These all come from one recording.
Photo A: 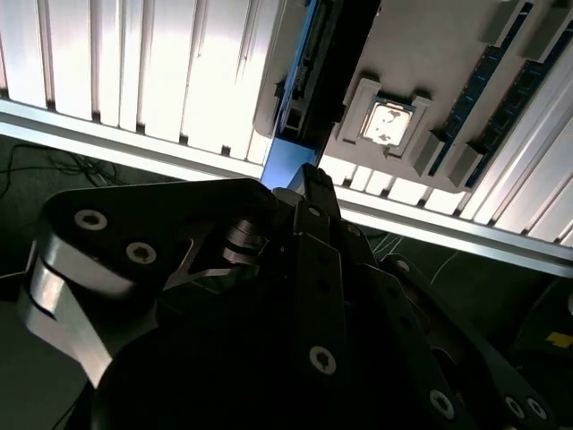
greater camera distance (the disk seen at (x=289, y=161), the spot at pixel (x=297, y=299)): The disk seen at (x=289, y=161)
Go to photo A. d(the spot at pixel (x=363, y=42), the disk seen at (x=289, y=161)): 0.058 m
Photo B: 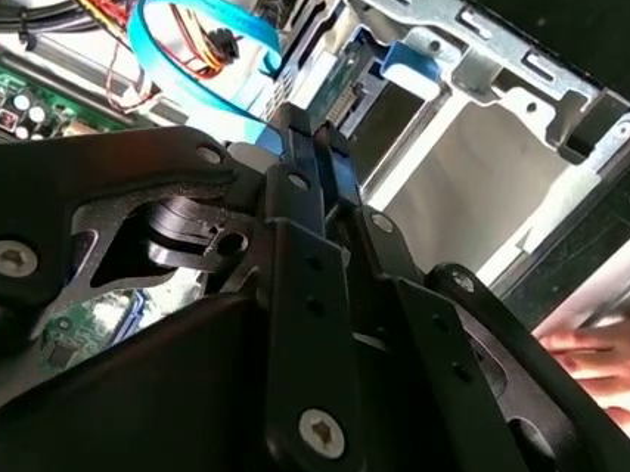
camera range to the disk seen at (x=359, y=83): 0.171 m
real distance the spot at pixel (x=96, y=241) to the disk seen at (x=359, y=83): 0.103 m
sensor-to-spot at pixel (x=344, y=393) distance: 0.074 m
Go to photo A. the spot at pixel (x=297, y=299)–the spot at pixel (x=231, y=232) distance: 0.040 m
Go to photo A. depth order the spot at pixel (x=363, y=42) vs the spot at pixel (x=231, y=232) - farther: The spot at pixel (x=363, y=42)
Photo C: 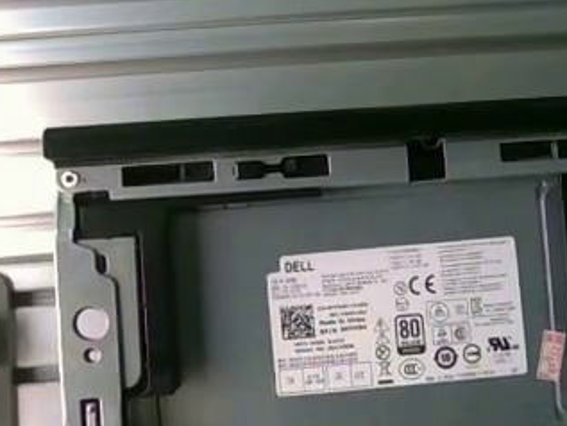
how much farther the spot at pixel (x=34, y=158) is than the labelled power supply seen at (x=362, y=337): 0.162 m
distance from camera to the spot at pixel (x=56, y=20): 0.382 m
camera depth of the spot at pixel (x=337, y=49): 0.384 m
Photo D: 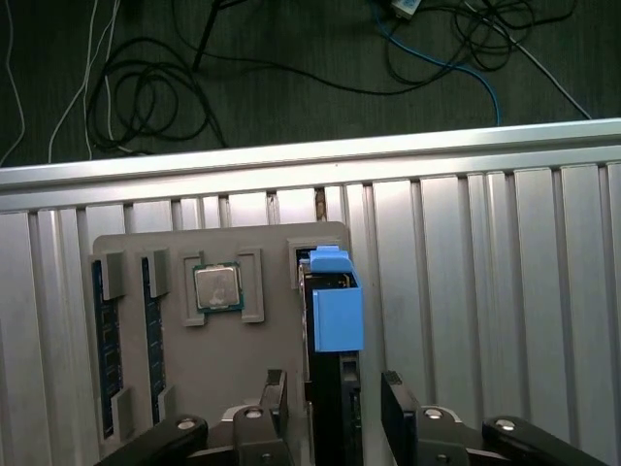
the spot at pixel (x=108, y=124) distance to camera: 1.152 m
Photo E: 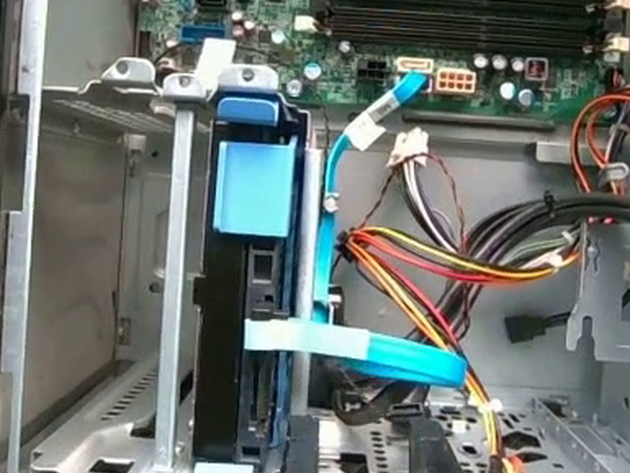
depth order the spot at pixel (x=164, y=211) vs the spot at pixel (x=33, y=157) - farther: The spot at pixel (x=164, y=211)
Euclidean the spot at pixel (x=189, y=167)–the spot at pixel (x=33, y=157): 0.042 m
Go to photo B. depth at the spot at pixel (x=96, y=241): 0.093 m
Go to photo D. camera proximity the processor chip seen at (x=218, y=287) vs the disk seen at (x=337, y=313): The disk
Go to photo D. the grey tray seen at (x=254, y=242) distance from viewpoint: 0.310 m
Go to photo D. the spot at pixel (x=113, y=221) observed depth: 0.317 m
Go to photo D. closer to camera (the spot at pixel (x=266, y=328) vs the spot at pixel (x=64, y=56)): The spot at pixel (x=266, y=328)
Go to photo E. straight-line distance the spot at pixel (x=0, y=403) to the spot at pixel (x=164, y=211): 0.171 m
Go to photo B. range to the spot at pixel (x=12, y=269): 0.067 m
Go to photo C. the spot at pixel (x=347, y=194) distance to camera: 0.216 m
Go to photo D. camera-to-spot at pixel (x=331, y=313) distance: 0.159 m
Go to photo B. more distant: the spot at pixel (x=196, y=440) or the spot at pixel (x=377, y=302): The spot at pixel (x=377, y=302)
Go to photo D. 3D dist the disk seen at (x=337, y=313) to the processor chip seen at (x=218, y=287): 0.162 m
